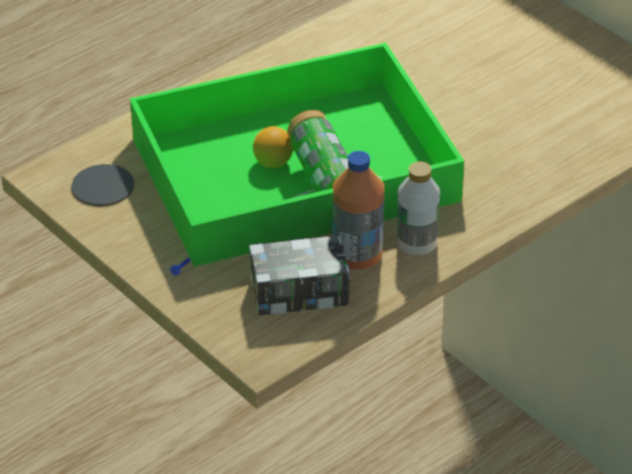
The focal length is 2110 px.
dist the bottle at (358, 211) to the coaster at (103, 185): 1.4ft
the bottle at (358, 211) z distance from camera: 9.2ft
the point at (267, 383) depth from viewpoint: 8.9ft
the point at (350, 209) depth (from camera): 9.2ft
